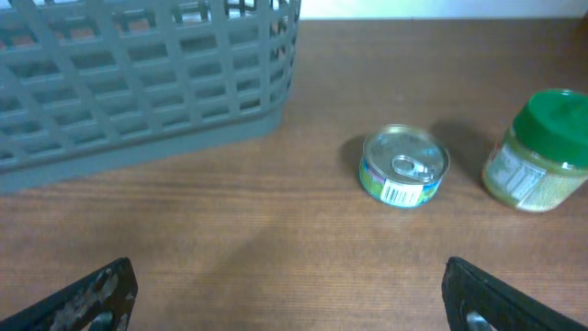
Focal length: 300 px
Which is closer to the end-of-arm tool, the container at [536, 168] or the can at [405, 159]? can
